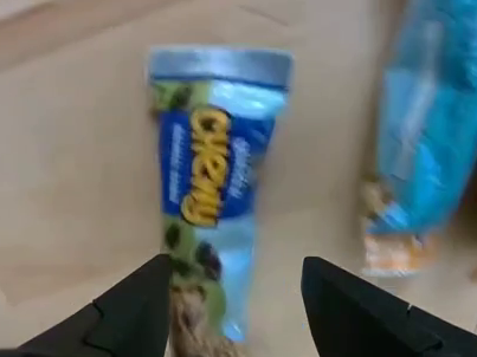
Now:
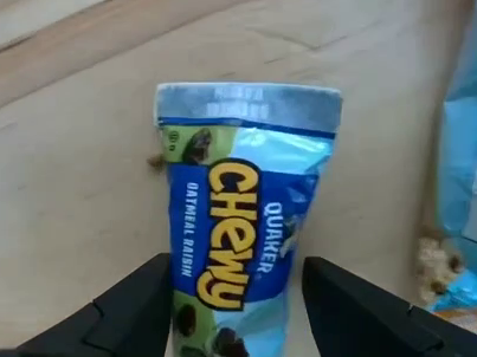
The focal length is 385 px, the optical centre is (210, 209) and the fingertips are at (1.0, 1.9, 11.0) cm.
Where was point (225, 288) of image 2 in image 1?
[203, 209]
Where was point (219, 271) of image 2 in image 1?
[198, 195]
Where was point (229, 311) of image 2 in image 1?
[206, 228]
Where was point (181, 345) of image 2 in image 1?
[169, 257]
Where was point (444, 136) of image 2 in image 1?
[383, 98]
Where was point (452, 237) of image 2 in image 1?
[385, 175]
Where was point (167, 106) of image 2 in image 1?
[157, 66]
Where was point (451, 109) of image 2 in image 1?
[387, 77]
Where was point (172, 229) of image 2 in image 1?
[160, 163]
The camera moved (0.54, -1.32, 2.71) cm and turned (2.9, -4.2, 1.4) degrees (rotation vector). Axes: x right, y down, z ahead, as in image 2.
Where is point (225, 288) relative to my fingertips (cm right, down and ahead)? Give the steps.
Same point in image 1: (203, 209)
Lens distortion: small
Corrected for the turn = (203, 209) rotated by (-2.9, 4.2, -1.4) degrees = (231, 228)
Parallax in y = 228 − 288 = -60 px
Pixels from centre = 228 − 209 = 19 px
Depth = (focal length × move down − pixels from centre × move ahead) ÷ parallax = (385 × (-1.32) − 19 × 2.71) ÷ (-60) = (-508.2 − 51.49) ÷ (-60) = -559.69 ÷ (-60) = 9.3 cm
Right of the camera = (x − centre x) × depth ÷ focal length = (225 − 210) × 9.3 ÷ 385 = 0.4 cm
Down from the camera = (y − centre y) × depth ÷ focal length = (288 − 209) × 9.3 ÷ 385 = 1.9 cm
Offset = (right, down, depth) − fingertips = (0.4, 1.9, 9.3) − (1.0, 1.9, 11.0) = (-0.6, 0.0, -1.7) cm
Between the fingers? yes
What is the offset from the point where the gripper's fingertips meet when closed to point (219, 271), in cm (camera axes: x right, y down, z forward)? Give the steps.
Same point in image 1: (198, 195)
Lens distortion: small
Corrected for the turn = (198, 195) rotated by (-2.9, 4.2, -1.4) degrees = (226, 214)
Parallax in y = 214 − 271 = -57 px
Pixels from centre = 214 − 209 = 5 px
Depth = (focal length × move down − pixels from centre × move ahead) ÷ parallax = (385 × (-1.32) − 5 × 2.71) ÷ (-57) = (-508.2 − 13.55) ÷ (-57) = -521.75 ÷ (-57) = 9.2 cm
Right of the camera = (x − centre x) × depth ÷ focal length = (219 − 210) × 9.2 ÷ 385 = 0.2 cm
Down from the camera = (y − centre y) × depth ÷ focal length = (271 − 209) × 9.2 ÷ 385 = 1.5 cm
Offset = (right, down, depth) − fingertips = (0.2, 1.5, 9.2) − (1.0, 1.9, 11.0) = (-0.8, -0.4, -1.8) cm
Between the fingers? maybe
